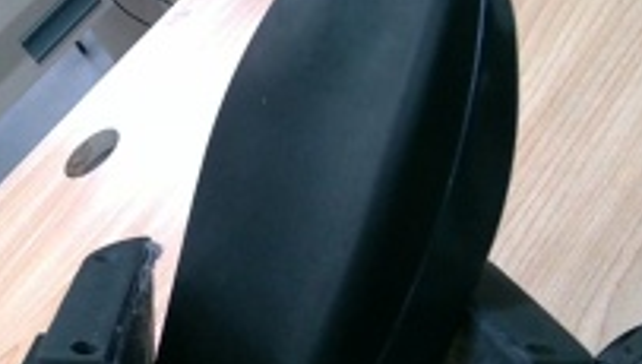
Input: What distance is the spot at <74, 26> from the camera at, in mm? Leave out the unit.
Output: 1542
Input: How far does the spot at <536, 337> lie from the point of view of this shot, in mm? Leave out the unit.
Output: 79
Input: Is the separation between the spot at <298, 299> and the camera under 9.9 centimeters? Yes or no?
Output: Yes.
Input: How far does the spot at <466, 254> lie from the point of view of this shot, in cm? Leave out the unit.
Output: 7.9
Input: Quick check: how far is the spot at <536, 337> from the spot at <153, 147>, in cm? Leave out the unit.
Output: 40.4
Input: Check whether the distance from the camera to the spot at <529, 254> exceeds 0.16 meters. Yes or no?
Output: Yes.
